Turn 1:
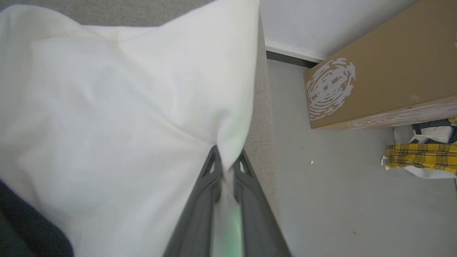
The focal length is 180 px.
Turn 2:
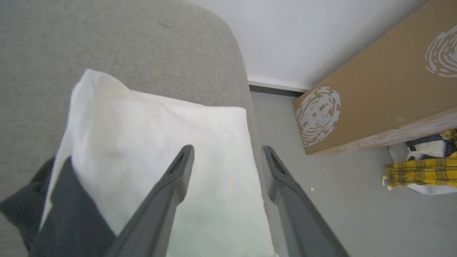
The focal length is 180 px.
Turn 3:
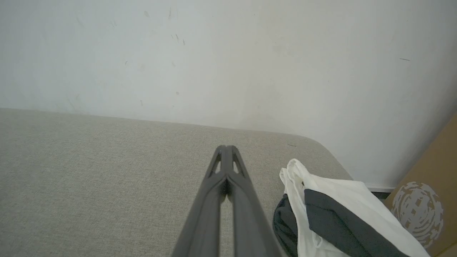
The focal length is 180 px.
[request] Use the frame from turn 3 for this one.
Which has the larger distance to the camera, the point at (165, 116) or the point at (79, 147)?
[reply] point at (165, 116)
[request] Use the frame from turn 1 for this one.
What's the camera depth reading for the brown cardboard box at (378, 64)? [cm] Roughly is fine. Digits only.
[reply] 48
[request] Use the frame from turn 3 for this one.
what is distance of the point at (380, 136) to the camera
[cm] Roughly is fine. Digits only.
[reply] 62
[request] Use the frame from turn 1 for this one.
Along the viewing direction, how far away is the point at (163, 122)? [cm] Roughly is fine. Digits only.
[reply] 13
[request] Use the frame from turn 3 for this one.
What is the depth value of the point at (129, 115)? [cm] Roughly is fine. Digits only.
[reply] 61
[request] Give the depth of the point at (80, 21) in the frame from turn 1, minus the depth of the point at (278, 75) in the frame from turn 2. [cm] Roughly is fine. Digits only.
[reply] -53
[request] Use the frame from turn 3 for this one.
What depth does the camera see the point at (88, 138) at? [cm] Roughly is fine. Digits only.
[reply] 34
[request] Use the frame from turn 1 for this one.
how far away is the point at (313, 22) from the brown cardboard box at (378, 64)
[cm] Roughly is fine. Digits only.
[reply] 22
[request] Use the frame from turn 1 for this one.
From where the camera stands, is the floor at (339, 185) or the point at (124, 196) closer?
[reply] point at (124, 196)
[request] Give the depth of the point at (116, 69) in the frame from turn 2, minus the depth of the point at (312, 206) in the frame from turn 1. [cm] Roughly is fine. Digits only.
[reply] -44
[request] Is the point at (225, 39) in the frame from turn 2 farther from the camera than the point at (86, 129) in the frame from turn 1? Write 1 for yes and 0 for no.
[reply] 1
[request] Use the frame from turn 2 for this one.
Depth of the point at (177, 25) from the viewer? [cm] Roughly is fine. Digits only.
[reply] 25
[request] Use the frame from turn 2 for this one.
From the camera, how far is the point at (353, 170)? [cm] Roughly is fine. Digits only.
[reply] 76
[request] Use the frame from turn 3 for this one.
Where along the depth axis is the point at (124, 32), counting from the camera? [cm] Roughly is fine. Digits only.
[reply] 48
